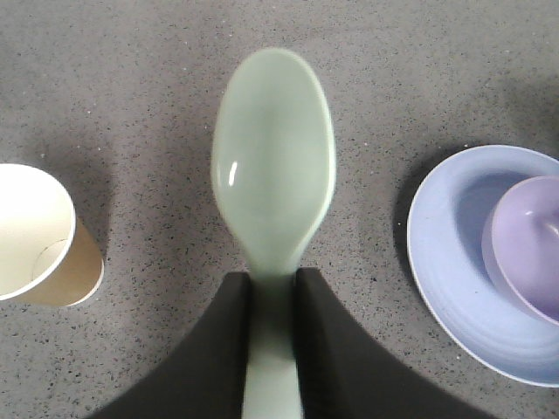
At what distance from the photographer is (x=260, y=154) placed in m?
0.123

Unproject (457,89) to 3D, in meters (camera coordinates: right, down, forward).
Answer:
(0.213, -0.116, 0.497)

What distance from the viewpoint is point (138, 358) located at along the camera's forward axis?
358 mm

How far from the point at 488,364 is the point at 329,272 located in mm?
145

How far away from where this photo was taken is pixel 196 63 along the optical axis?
483 mm

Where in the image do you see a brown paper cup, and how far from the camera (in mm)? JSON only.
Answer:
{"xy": [39, 230], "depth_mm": 354}

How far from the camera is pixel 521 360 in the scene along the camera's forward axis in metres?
0.370

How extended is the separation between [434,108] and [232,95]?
1.339ft

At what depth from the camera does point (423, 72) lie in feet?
1.654

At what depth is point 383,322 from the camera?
0.385 meters

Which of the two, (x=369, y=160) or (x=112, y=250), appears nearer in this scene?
(x=112, y=250)

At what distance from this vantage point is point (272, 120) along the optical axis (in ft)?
0.411

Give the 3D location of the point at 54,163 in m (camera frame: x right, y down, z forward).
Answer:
(-0.211, -0.026, 0.422)

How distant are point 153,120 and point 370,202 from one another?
23.9 cm

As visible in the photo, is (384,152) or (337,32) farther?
(337,32)

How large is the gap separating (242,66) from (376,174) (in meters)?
0.332

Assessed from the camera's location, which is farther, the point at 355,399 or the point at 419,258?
the point at 419,258

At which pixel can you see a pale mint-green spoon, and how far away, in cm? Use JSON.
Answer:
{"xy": [272, 167], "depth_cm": 12.1}

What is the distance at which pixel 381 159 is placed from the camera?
0.451m
